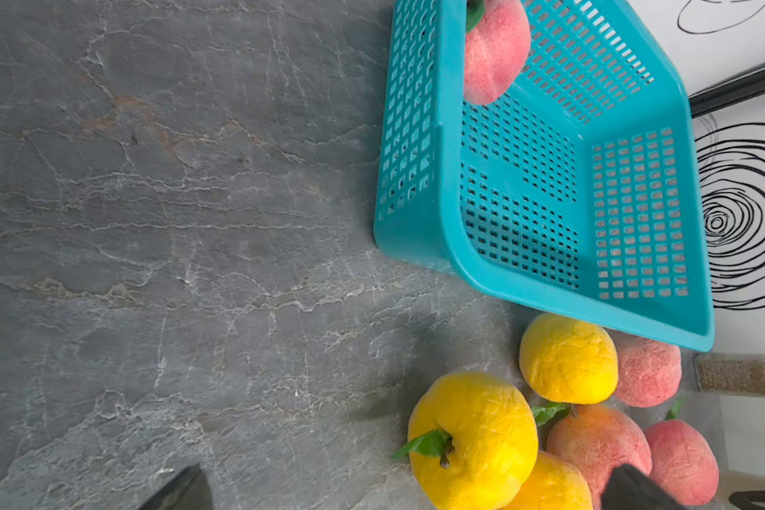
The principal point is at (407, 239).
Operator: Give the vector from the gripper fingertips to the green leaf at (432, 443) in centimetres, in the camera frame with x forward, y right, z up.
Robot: (14.3, 1.5, -5.4)
